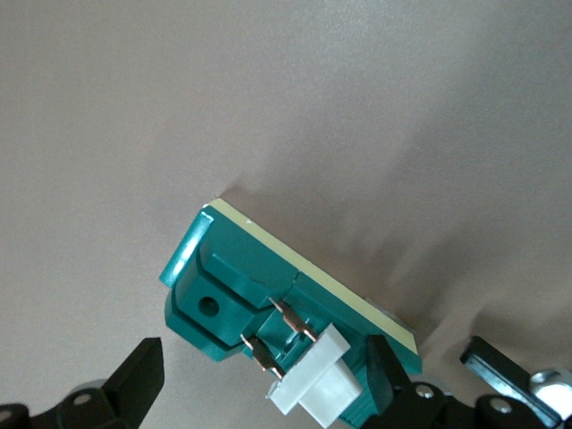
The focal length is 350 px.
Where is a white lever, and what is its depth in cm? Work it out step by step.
Location: (317, 387)
Edges: (298, 360), (347, 407)
Apparent size = sqrt((347 - 298)^2 + (407 - 360)^2) = 68 px
Actual size: about 2.4 cm
Distance = focal length * actual size / apparent size = 350 * 2.4 / 68 = 12.4 cm
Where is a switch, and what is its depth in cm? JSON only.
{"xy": [255, 281], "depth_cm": 12.9}
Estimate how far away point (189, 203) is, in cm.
17.7
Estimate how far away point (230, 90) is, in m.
0.161
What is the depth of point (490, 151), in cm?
14.6
